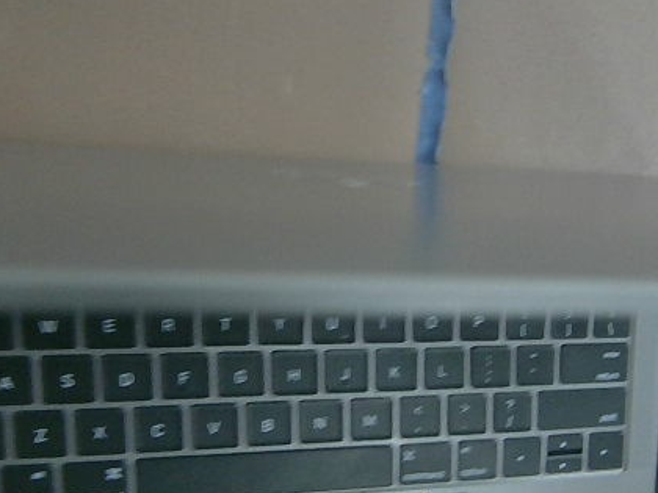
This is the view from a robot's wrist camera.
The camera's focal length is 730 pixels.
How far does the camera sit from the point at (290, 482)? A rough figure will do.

Approximately 27 cm

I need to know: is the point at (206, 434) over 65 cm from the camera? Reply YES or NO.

NO

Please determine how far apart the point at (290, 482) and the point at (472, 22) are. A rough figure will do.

Approximately 19 cm

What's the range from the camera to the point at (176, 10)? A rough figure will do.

Approximately 26 cm

